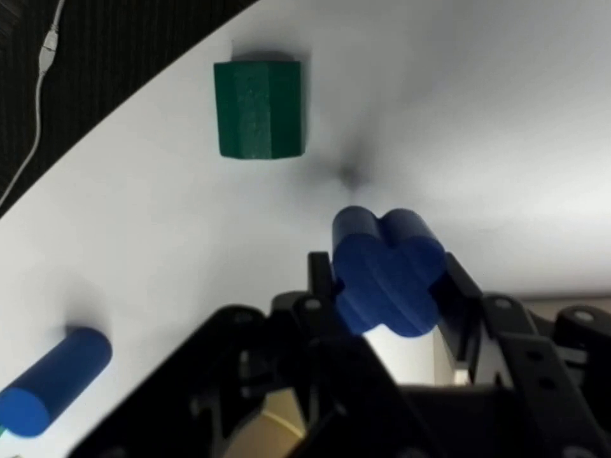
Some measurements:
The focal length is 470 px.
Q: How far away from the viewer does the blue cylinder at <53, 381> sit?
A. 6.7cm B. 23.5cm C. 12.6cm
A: B.
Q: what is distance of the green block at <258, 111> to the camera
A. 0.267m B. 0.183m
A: B.
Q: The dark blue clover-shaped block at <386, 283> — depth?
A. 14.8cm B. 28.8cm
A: A.
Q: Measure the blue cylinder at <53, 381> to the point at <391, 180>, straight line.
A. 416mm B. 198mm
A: B.
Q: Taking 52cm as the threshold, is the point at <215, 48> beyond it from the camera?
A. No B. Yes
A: A.
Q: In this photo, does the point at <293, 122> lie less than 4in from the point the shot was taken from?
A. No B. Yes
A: A.
